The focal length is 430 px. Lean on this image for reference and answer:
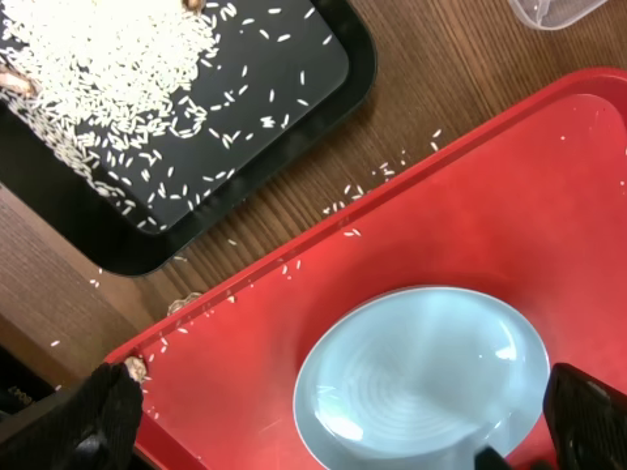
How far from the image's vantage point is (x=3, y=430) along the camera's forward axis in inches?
2.65

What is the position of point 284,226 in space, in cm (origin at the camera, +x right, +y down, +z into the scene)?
(-1.8, -0.5, 27.2)

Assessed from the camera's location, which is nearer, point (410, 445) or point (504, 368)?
point (504, 368)

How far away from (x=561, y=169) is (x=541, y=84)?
0.179 feet

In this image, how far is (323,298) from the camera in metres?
0.289

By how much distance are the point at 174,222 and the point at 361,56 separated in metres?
0.148

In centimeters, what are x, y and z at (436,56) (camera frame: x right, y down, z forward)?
(7.0, -10.1, 23.5)

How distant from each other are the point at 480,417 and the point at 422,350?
86 millimetres

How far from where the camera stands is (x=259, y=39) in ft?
0.757

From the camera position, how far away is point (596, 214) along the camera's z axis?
0.876 ft

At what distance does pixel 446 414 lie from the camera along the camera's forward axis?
326 mm

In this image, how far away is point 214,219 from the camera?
0.250 meters

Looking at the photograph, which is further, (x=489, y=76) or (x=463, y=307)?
(x=463, y=307)

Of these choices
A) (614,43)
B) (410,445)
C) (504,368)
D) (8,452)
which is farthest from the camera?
(410,445)

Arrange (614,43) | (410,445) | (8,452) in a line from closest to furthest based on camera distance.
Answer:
(8,452), (614,43), (410,445)

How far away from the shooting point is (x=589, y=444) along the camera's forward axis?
0.076 meters

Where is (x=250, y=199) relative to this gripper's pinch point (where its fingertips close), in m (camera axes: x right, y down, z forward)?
(-0.044, -0.056, 0.171)

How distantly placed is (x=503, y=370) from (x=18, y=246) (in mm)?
343

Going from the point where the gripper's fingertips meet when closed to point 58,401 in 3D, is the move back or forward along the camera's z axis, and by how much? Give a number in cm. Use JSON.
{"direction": "back", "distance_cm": 1.9}

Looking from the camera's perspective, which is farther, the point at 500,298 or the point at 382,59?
the point at 500,298

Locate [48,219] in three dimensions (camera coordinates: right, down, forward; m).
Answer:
(-0.137, -0.008, 0.228)

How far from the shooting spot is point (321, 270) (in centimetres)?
28.1

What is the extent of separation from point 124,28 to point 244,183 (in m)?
0.101

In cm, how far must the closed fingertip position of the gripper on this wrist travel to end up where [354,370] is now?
21.7

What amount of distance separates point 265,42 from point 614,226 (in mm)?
252

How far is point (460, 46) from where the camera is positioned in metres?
0.233

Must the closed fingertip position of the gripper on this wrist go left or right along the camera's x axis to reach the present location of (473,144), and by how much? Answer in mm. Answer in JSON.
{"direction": "right", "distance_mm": 90}
